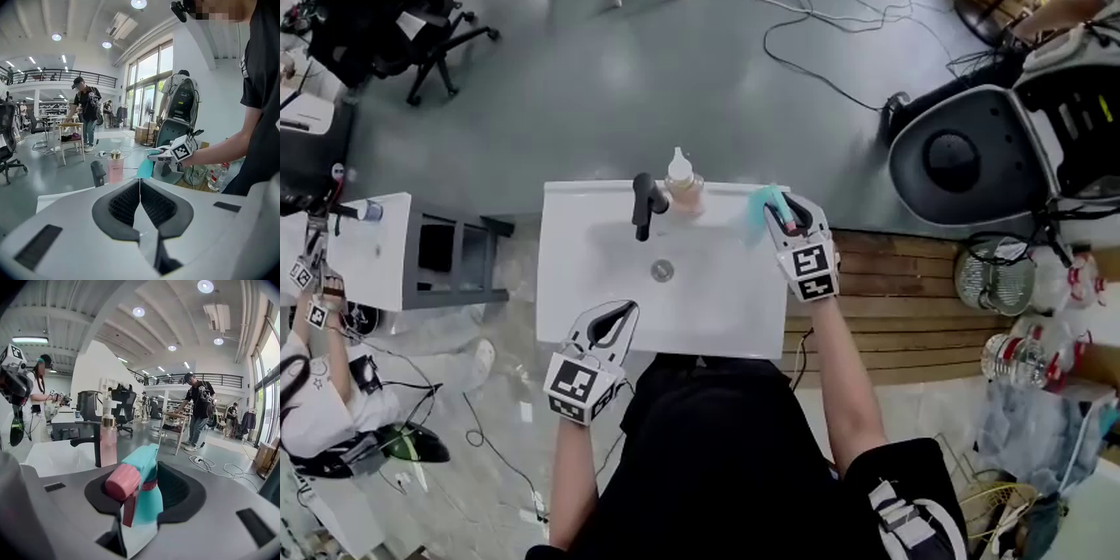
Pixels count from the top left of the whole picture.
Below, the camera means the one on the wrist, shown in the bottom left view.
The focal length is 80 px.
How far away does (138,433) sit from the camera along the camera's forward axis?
2434 millimetres

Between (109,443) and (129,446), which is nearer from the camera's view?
(109,443)

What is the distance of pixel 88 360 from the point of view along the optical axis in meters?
2.772

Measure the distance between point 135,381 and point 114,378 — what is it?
1584 mm

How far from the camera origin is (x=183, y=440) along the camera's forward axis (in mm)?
2150

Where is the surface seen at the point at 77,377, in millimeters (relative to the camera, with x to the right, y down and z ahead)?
(-2366, -1579, 2533)

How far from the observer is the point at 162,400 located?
7457 mm

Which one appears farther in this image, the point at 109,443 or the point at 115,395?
the point at 115,395

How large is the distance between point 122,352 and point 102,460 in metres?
8.809

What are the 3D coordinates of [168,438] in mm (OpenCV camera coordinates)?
(791, 519, 2224)

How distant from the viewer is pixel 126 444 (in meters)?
1.672

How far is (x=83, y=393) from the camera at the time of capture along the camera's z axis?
2.474m

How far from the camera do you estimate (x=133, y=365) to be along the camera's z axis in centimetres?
789.5

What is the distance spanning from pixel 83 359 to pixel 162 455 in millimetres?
4160

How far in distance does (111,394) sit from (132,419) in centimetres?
78.5

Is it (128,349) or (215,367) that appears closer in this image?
(215,367)

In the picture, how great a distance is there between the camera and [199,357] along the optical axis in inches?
171.24

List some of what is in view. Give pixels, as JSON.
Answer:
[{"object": "bottle", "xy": [148, 495]}]
